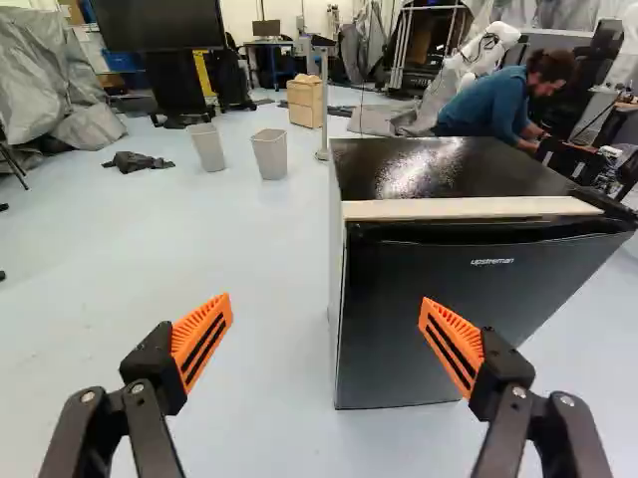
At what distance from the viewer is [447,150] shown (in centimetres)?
56.4

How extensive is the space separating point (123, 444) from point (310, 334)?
2.297 feet

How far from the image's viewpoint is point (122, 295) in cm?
118.5

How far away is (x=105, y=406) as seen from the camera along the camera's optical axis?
0.097 m

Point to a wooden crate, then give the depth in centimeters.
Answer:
(306, 102), 316.6 centimeters

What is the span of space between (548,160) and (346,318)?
1.603 meters

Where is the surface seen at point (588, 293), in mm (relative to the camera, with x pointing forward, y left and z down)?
(1214, -1356, 229)

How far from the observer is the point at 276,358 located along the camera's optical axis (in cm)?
95.3

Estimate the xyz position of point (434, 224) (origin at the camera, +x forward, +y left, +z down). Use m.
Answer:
(0.342, -0.151, -0.036)

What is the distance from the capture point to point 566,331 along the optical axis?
105.1 centimetres

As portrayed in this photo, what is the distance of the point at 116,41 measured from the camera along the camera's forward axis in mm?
2721

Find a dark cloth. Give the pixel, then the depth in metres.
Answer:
(138, 160), 2.336 metres

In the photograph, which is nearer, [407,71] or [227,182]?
[227,182]

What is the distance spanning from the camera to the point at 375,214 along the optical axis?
1.180 feet

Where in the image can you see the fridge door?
(399, 319)

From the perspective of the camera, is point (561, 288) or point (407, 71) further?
point (407, 71)

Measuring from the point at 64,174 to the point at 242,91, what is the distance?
2974mm

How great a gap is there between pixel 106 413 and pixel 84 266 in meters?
1.817

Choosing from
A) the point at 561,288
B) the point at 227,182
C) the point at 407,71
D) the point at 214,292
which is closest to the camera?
the point at 561,288

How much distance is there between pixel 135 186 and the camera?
2.093m
